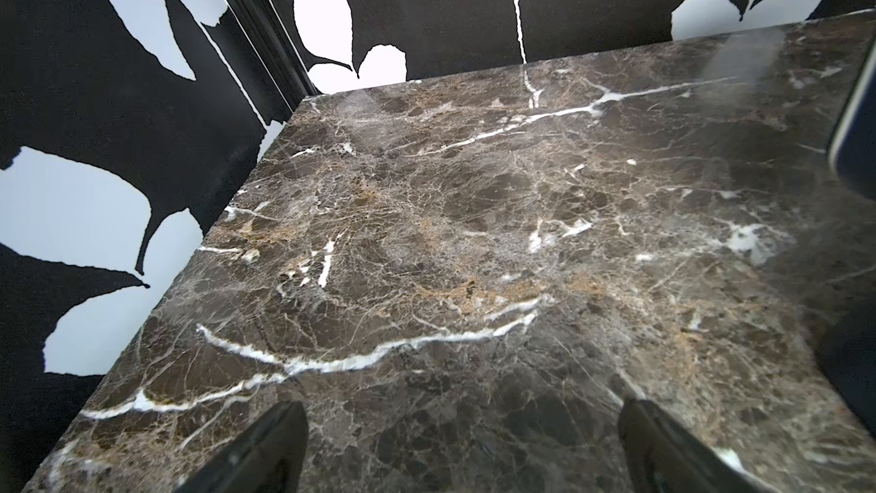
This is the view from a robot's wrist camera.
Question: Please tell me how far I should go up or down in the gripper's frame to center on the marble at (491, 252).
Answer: The gripper should go 0.023 meters down.

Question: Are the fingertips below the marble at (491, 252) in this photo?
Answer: Yes.

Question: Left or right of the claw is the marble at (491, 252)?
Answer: Right, that's it.

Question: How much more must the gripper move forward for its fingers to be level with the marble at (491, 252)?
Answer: I'd say 0.124 meters.

